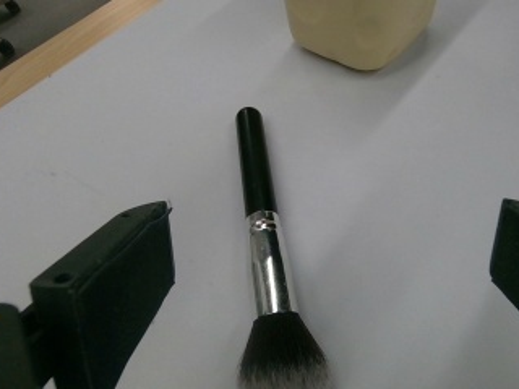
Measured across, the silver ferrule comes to 0.6 inches.
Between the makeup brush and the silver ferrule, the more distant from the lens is the silver ferrule.
